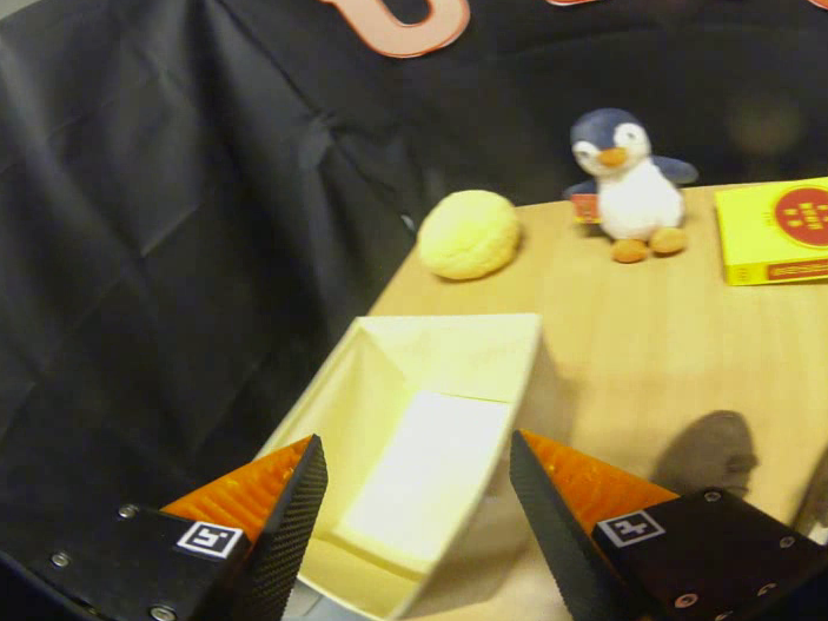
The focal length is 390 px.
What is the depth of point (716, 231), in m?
0.415
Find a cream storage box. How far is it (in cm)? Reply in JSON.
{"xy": [426, 433], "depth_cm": 40.7}
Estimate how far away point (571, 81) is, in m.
0.574
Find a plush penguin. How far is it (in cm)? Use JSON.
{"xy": [633, 185], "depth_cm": 42.4}
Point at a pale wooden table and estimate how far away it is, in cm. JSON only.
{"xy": [709, 362], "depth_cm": 30.5}
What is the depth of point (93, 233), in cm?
57.9
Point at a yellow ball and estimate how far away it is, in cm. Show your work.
Pixel: (469, 235)
Endpoints: (417, 235), (522, 235)
Apparent span = 522 - 417 = 105 px
Real span ≈ 16.3 cm
Distance = focal length * real span / apparent span = 390 * 16.3 / 105 = 60.5 cm
